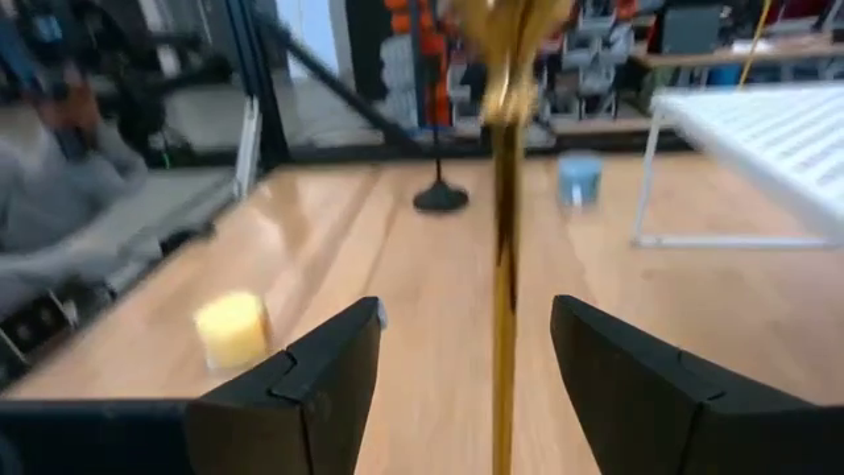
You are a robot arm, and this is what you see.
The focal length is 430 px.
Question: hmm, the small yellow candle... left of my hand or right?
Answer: left

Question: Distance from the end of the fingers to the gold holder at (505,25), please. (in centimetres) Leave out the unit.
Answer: 6.6

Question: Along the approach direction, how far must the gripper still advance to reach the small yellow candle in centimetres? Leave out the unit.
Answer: 16.5

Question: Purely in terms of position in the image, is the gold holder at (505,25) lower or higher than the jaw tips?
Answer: higher

